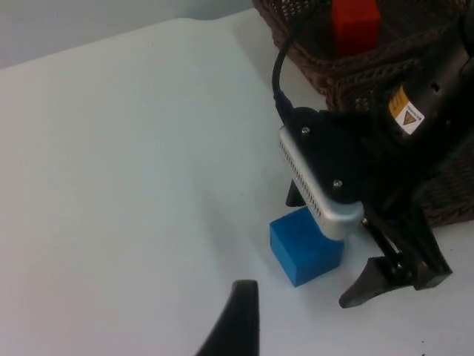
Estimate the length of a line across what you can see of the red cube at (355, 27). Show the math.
Physical span: about 5.5 cm
Opposite edges: (332, 27), (379, 27)
Apparent span = 379 - 332 = 47 px
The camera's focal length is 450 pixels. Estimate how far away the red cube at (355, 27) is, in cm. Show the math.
Distance from the camera = focal length * physical span / apparent span = 450 * 5.5 / 47 = 52.7 cm
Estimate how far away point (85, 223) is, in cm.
48.7
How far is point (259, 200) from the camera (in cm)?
48.8
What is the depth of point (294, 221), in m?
0.41
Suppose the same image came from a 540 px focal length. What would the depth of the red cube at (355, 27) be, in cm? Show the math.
Distance from the camera = focal length * physical span / apparent span = 540 * 5.5 / 47 = 63.2 cm
